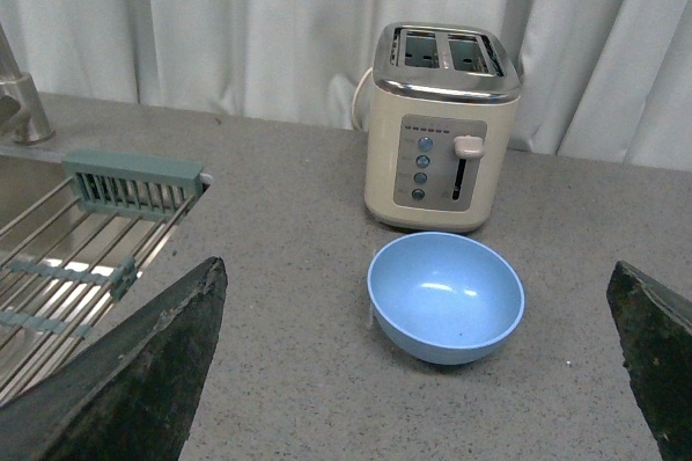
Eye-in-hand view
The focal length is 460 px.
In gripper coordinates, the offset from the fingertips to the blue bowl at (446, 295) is 6.6 centimetres to the right, 25.3 centimetres down and 26.4 centimetres forward.
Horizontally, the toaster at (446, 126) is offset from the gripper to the right.
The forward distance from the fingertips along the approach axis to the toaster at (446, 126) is 34.3 centimetres.
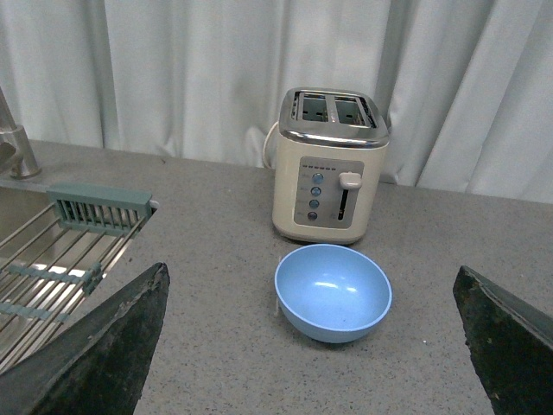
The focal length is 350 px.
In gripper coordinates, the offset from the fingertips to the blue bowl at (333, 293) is 6.5 centimetres to the right, 25.4 centimetres down and 26.2 centimetres forward.
